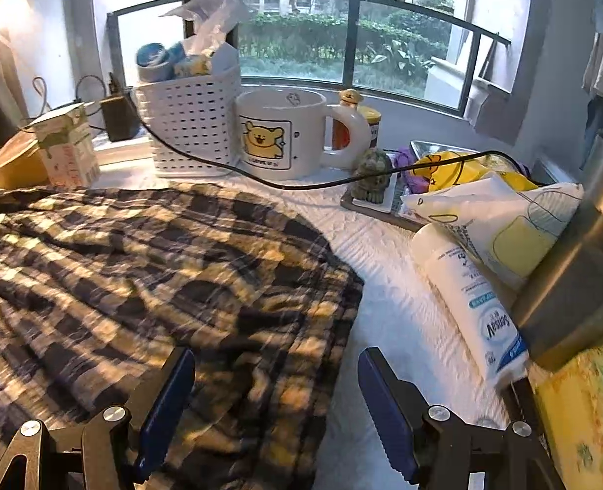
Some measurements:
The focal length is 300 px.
In camera coordinates, point 317,192 has a depth of 0.29 m.
Looking through the camera, point 283,191 is about 0.29 m away.
In camera coordinates, point 132,418 has a depth of 0.06 m.
The camera is separated from point 360,173 by 0.25 m.
Point 484,54 appears at a camera distance of 1.39 m.
For point 403,232 versus point 110,164, the deeper object is point 110,164.
